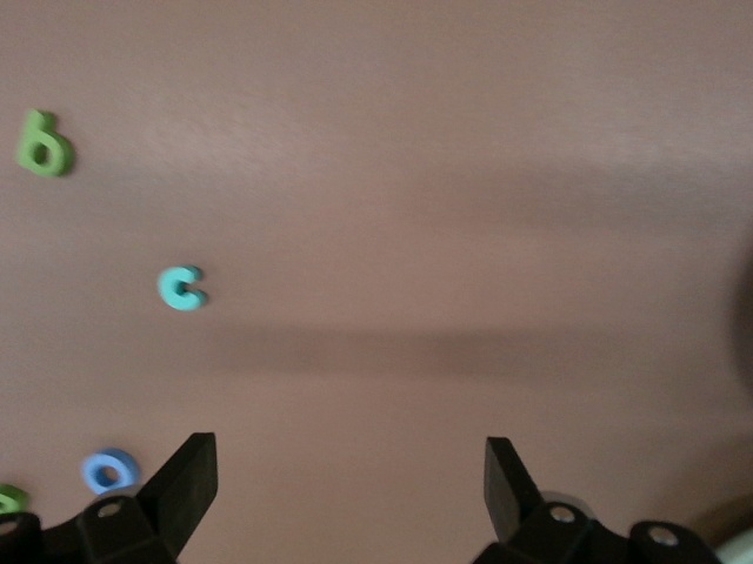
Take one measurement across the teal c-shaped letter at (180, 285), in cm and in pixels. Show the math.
True size ≈ 2.6 cm
Edges: (177, 267), (186, 311)
Size in the image = √((186 - 177)² + (311 - 267)²) = 45 px
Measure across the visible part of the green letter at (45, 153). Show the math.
True size ≈ 3.2 cm
Edges: (39, 174), (55, 119)
Size in the image = √((55 - 39)² + (174 - 119)²) = 57 px
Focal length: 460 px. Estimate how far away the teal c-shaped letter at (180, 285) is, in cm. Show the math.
Depth = focal length · true size / size in the image = 460 · 2.6 / 45 = 26.6 cm
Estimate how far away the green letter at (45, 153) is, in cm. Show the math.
Depth = focal length · true size / size in the image = 460 · 3.2 / 57 = 25.8 cm
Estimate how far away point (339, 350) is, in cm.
26.8
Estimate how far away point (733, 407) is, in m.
0.259
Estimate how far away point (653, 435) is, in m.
0.267
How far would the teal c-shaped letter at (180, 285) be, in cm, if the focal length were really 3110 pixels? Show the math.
Depth = focal length · true size / size in the image = 3110 · 2.6 / 45 = 179.7 cm
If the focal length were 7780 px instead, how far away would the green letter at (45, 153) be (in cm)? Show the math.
Depth = focal length · true size / size in the image = 7780 · 3.2 / 57 = 436.8 cm
